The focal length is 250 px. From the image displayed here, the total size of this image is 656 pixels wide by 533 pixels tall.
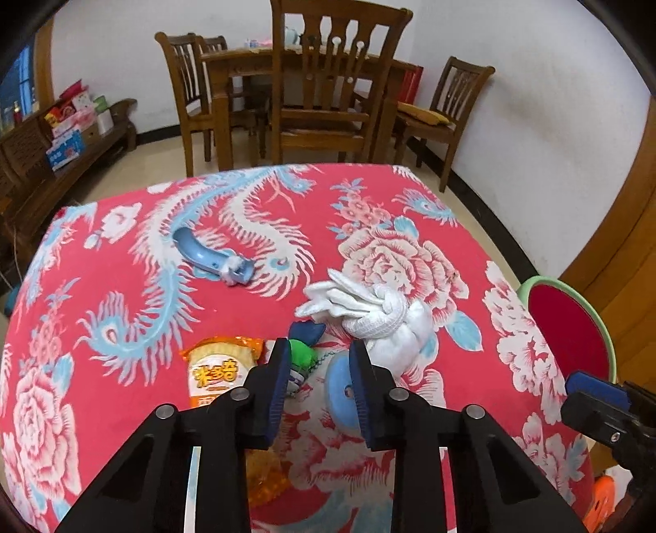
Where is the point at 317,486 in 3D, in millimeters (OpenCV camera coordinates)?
(-3, 112, 104)

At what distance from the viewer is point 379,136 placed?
3.236 feet

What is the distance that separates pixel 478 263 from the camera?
0.23 meters

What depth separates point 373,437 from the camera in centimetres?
6.4

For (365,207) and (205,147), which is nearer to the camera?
(365,207)

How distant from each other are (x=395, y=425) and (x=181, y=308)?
6.38 inches

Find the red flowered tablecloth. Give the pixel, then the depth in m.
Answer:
(122,311), 0.154 m

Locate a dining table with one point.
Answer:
[254,61]

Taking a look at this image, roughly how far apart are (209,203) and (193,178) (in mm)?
72

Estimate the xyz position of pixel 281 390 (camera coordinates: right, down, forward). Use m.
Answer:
(-0.015, 0.042, 0.089)

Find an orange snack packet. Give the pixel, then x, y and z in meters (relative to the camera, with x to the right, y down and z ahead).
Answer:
(217,369), at (-0.056, 0.047, 0.121)

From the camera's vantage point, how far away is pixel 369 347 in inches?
5.37

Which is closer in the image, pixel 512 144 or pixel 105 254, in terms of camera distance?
pixel 105 254

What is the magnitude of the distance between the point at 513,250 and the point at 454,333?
1279 millimetres

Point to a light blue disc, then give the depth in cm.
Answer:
(340, 389), 13.9 cm

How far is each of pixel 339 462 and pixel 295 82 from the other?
97.3cm

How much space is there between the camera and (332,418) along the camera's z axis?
130mm

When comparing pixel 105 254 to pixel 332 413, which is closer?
pixel 332 413

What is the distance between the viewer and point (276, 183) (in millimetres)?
283

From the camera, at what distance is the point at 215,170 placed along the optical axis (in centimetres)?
138.0

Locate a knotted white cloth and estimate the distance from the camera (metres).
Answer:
[377, 311], 0.137 metres

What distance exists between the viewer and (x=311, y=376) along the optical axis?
0.15m
